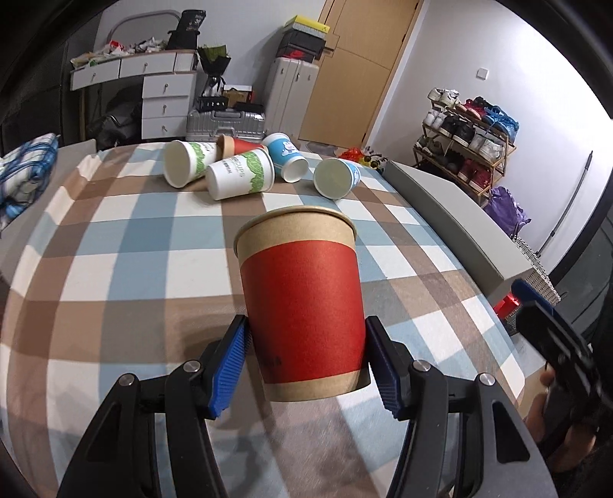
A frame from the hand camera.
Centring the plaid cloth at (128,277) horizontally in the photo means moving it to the right.
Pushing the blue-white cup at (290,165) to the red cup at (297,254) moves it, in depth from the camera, closer
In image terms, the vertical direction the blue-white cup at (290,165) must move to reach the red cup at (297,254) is down.
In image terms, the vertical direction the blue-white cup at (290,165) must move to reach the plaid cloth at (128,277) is down.
